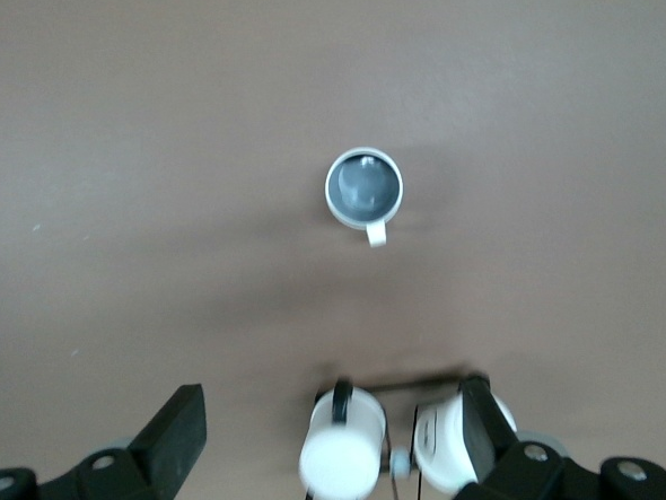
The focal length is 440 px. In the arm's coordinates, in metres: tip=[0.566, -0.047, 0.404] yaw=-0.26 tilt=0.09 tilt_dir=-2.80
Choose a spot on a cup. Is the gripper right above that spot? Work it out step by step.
Cup: at (341, 452)
Where the gripper would land: (372, 233)
Gap right in the picture: about -0.033 m
Gap up in the picture: about -0.228 m
Picture right, in the arm's axes = (cos(yaw), sin(yaw)) = (cos(-0.26), sin(-0.26)) = (0.966, -0.257)
Picture up, in the arm's axes = (-sin(yaw), cos(yaw)) = (0.257, 0.966)
Move = gap right * picture right + gap up * picture up = -0.033 * (0.966, -0.257) + (-0.228) * (0.257, 0.966) = (-0.090, -0.212) m
Goal = tip + move = (0.566, -0.047) + (-0.090, -0.212) = (0.476, -0.259) m
Length of the move = sqrt((-0.090)^2 + (-0.212)^2) = 0.230 m
Lined up (within 0.02 m)? 0.230 >= 0.02, so no
